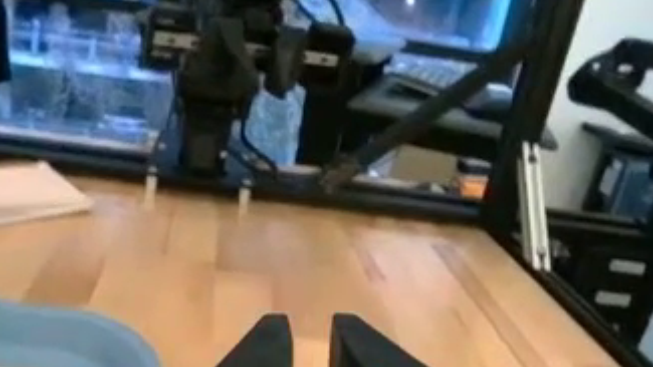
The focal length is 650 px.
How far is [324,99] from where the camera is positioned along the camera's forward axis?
1192 millimetres

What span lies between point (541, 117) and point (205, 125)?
1.237 ft

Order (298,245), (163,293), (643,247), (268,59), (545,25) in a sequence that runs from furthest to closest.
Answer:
(643,247)
(545,25)
(298,245)
(268,59)
(163,293)

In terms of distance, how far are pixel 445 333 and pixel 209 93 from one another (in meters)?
0.366

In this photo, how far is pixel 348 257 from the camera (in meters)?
0.654

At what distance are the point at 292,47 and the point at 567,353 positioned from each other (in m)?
0.343

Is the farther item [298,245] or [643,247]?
[643,247]

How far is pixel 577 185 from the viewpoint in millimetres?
3338

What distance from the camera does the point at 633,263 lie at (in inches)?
32.88

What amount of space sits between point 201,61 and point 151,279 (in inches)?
7.90

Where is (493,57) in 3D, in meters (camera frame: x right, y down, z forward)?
(0.181, -0.139, 0.759)

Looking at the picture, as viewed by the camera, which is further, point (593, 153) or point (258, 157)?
point (593, 153)

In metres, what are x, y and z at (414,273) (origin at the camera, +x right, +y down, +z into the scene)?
(0.084, 0.089, 0.645)

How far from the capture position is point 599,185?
132.17 inches

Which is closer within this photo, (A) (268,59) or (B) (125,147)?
(A) (268,59)

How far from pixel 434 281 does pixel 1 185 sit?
0.450 metres

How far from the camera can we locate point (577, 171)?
331.6cm

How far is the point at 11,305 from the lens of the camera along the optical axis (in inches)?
15.69

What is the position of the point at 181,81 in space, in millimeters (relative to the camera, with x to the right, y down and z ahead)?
(-133, -93, 587)

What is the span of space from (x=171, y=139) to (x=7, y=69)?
99.07 inches

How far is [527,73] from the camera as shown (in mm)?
757

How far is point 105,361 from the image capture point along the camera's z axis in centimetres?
39.1

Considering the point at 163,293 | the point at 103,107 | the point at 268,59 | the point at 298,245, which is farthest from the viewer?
the point at 103,107
